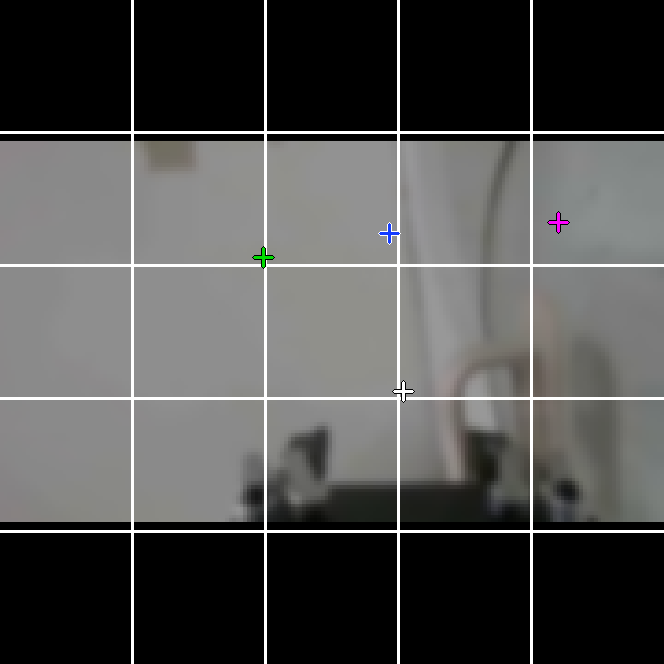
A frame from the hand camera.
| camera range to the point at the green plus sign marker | 584 mm |
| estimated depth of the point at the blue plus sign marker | 579 mm |
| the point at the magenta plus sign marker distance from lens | 199 mm |
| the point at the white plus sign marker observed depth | 631 mm |
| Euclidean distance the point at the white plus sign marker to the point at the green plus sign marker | 254 mm |
